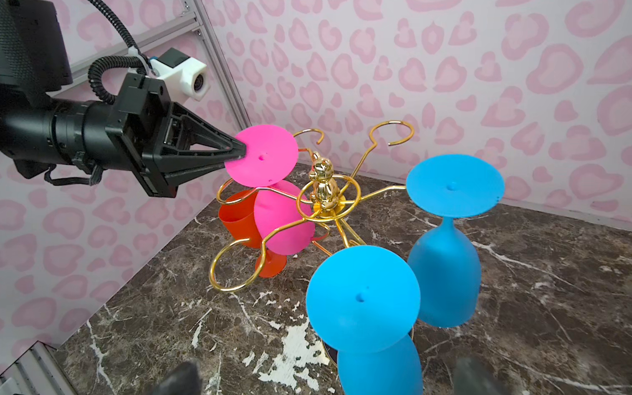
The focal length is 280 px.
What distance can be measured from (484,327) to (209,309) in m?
0.515

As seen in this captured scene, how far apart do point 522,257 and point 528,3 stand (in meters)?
0.383

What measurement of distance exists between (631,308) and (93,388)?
3.011 ft

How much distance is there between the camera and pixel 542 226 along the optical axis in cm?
52.7

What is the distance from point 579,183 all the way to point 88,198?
1044mm

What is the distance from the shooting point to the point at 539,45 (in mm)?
449

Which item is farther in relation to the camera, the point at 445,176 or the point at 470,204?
the point at 445,176

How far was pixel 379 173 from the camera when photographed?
771mm

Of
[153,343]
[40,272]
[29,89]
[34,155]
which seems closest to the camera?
[29,89]

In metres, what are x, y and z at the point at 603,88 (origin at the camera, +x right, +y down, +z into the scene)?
(0.448, -0.157, 0.432)

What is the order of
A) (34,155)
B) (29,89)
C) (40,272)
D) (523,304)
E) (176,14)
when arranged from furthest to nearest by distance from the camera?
(176,14) > (40,272) > (523,304) > (34,155) > (29,89)

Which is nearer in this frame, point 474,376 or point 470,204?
point 474,376

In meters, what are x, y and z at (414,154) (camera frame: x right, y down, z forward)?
(0.242, -0.097, 0.687)

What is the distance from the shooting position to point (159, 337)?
0.561 m

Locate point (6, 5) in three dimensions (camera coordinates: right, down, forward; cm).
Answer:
(-22.1, -12.7, 21.6)

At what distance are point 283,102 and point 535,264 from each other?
694 millimetres

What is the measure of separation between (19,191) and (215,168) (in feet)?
1.857

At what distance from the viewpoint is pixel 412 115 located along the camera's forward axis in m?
0.633

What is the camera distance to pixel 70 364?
568mm

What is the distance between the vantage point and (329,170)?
264 mm

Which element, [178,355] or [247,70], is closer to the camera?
[178,355]

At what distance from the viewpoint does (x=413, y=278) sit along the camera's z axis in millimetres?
189

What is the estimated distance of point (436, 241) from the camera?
275 millimetres
